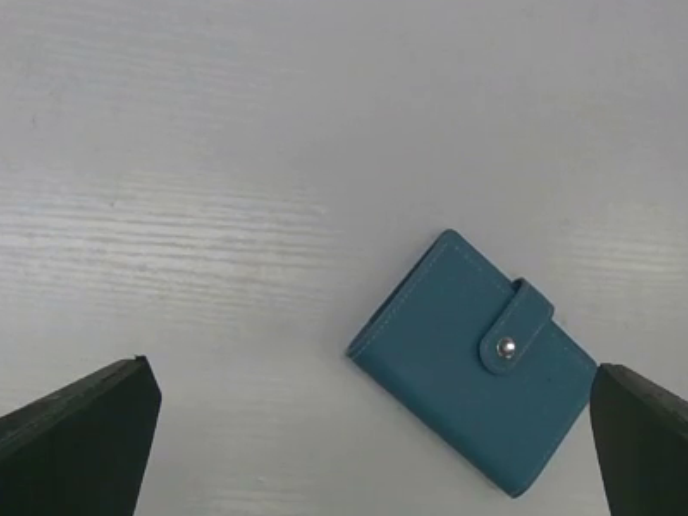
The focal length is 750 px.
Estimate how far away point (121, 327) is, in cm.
31.0
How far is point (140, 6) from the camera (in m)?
0.319
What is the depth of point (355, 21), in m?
0.346
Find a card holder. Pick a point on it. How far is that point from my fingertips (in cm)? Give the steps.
Where the fingertips would meet: pixel (375, 375), depth ≈ 14.9 cm
Card holder: pixel (461, 348), depth ≈ 33.4 cm
Ahead = object depth - fingertip depth = 33.4 - 14.9 = 18.5 cm
Right of the fingertips ≈ 3.3 cm
Down from the fingertips ≈ 0.8 cm
Total distance = √(ahead² + right² + down²) = √(18.5² + 3.3² + 0.8²) = 18.8 cm
